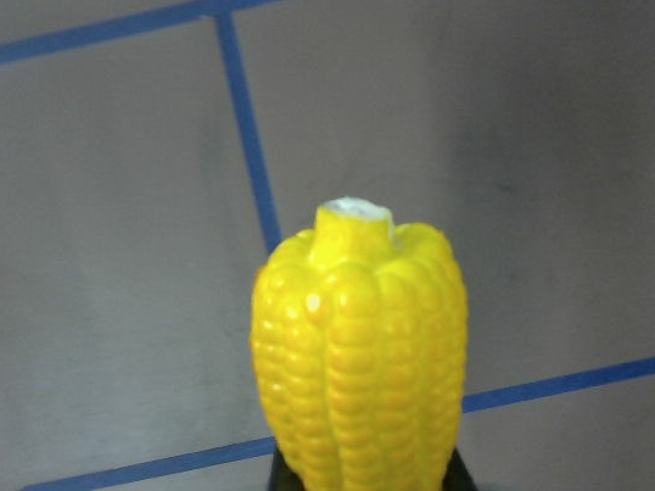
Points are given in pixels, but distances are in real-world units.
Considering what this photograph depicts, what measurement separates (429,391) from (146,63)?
0.821ft

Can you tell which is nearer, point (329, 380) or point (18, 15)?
point (329, 380)

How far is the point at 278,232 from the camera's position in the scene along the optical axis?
0.31m

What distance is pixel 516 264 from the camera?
311mm

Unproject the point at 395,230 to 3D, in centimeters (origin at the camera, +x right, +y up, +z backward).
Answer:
(1.4, 0.3, -11.9)

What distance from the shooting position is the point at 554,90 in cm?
30.3

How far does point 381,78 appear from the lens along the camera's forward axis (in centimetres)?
30.0

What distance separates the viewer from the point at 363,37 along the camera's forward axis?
0.976 ft

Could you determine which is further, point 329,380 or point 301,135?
point 301,135

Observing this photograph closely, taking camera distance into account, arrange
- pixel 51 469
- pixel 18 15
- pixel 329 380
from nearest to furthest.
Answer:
pixel 329 380
pixel 18 15
pixel 51 469

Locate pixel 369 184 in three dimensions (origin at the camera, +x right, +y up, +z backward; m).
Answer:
(0.023, 0.033, -0.305)

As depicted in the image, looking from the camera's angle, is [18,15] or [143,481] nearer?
[18,15]

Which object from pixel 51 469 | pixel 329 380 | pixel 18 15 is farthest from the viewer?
pixel 51 469

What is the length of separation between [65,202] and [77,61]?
7.4 centimetres

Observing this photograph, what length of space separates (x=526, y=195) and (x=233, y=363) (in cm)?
18.5

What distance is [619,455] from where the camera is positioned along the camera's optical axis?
32.2 centimetres

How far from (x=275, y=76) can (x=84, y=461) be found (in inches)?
9.43

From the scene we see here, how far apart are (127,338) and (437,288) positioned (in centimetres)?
24.4

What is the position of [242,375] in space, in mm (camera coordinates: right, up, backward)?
(-47, -73, -314)

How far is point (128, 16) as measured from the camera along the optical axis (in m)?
0.29

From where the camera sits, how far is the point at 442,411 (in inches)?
4.54

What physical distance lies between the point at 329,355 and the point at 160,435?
24.7 cm

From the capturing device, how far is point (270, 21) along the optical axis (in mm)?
296
